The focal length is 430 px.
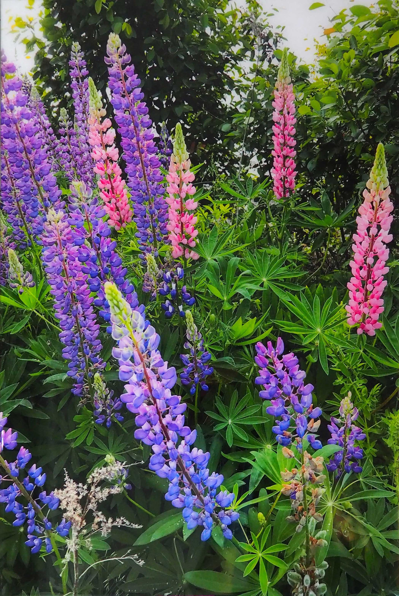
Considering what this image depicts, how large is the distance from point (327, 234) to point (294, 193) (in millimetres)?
135

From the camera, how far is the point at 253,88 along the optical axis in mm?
1054

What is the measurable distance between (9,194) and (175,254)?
41 centimetres

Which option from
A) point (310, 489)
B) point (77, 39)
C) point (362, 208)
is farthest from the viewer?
point (77, 39)

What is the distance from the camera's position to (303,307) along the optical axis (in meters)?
0.89

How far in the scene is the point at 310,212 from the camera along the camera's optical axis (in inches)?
42.9

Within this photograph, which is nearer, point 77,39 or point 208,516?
point 208,516

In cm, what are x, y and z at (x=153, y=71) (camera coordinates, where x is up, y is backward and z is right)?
(53, -101, -11)

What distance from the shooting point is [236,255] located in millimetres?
1037

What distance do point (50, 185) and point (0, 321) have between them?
32 cm

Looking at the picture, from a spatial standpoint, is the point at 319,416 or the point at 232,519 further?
the point at 319,416

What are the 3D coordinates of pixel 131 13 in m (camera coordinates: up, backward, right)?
(0.64, -0.96, -0.15)

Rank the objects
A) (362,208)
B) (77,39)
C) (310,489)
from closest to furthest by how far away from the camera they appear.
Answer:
(310,489)
(362,208)
(77,39)

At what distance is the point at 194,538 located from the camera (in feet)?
2.62

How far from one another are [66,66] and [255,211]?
56 centimetres

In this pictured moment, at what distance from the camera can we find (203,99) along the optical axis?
1.04 meters

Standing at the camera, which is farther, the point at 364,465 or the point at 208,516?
the point at 364,465

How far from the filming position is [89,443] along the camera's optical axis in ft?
2.75

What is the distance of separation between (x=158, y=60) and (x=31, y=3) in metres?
0.28

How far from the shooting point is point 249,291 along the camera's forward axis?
963mm

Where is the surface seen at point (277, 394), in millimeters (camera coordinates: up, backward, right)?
(-149, -666, 121)

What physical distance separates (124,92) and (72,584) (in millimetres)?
989

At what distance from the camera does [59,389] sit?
0.86 meters
